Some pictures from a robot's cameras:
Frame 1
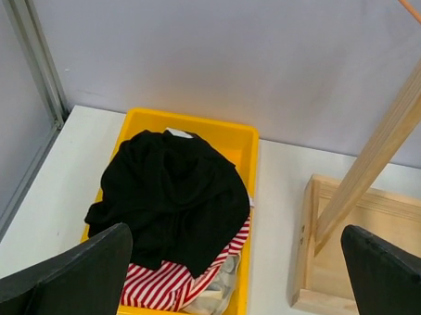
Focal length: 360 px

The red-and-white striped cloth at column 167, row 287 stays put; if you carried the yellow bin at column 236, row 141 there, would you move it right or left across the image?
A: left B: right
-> A: left
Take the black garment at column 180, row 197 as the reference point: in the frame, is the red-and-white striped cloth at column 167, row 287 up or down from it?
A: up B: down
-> B: down
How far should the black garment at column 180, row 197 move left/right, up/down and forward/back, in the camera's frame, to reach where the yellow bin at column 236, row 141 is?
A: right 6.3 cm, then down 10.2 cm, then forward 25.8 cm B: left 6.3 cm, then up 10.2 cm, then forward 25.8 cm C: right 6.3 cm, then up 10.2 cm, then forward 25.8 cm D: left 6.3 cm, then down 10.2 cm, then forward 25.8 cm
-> C: right 6.3 cm, then up 10.2 cm, then forward 25.8 cm
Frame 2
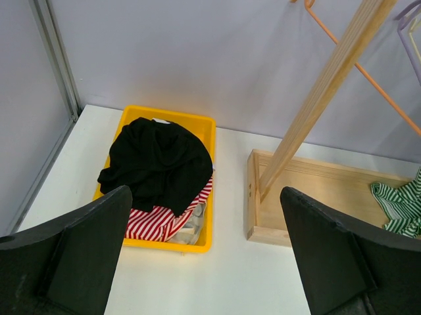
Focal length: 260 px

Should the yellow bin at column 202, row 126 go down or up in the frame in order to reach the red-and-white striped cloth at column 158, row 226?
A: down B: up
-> A: down
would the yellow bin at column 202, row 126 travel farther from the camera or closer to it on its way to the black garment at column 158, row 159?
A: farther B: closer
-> B: closer
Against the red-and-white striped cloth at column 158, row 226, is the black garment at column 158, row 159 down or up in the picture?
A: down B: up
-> B: up
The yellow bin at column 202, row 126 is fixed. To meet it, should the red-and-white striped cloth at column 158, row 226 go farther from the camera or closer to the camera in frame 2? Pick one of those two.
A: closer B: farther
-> B: farther
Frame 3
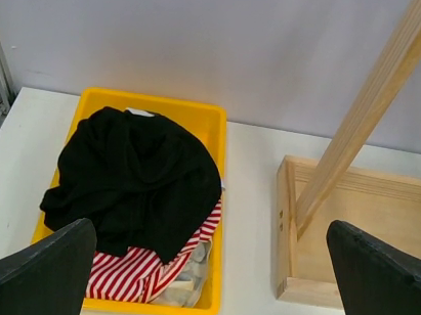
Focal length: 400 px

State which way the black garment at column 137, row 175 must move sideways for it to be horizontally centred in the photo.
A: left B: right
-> B: right
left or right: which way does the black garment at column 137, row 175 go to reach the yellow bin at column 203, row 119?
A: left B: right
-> B: right
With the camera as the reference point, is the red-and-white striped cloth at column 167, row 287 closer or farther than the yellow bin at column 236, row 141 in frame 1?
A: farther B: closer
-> B: closer
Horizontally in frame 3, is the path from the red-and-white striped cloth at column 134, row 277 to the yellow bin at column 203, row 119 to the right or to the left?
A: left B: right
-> B: right
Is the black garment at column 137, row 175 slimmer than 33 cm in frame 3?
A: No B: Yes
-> B: Yes
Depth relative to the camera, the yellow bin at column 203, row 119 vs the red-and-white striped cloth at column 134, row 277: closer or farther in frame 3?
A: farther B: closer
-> A: farther
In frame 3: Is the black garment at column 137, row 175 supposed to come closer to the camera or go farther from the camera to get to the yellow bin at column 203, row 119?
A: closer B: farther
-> B: farther
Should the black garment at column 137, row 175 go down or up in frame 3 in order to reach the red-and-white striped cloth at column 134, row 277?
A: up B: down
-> B: down
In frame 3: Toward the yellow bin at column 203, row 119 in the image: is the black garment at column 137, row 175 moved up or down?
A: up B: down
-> A: up
